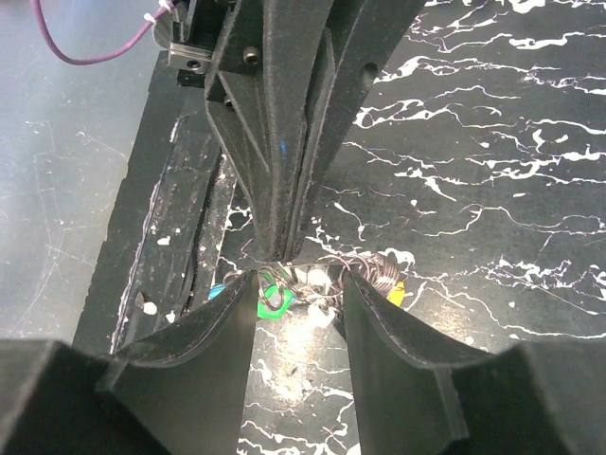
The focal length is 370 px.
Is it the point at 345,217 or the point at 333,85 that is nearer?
the point at 333,85

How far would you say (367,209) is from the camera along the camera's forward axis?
14.85 inches

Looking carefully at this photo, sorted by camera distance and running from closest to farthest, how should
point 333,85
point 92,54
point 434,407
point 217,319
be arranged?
1. point 434,407
2. point 217,319
3. point 333,85
4. point 92,54

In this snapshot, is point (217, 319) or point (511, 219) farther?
point (511, 219)

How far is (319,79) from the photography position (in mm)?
126

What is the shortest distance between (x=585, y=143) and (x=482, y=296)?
0.175m

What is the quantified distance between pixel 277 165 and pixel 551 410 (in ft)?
0.379

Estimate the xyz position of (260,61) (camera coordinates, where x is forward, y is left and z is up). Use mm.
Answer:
(145, 17, 67)

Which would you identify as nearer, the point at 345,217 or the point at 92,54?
the point at 345,217

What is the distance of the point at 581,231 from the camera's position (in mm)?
325

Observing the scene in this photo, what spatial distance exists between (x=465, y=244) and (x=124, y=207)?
1.269ft

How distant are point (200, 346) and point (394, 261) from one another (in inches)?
11.92

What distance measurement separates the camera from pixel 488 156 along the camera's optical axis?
0.362 m

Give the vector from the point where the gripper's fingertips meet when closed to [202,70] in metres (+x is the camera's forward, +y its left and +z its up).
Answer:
(0.013, 0.043, 0.090)

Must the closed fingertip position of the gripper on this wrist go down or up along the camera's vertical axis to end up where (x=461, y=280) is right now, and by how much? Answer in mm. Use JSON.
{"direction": "down", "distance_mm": 25}

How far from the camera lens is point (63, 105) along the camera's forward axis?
526 millimetres

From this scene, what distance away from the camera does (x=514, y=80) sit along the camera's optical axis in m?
0.376

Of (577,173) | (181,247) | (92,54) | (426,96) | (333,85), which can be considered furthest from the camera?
(92,54)

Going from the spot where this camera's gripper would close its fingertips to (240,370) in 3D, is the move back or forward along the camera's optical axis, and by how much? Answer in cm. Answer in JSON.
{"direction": "back", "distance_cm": 4.2}

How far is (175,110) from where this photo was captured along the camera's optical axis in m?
0.472

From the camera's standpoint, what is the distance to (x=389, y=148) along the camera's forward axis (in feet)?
1.277

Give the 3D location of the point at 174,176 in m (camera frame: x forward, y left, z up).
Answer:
(0.448, 0.156, 0.066)

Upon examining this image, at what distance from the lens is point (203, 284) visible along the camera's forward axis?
410 mm

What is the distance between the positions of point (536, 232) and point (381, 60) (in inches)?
11.20

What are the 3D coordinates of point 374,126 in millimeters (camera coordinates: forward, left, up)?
(400, -77, 113)

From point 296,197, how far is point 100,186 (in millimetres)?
416

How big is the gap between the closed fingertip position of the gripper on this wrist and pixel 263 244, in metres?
0.022
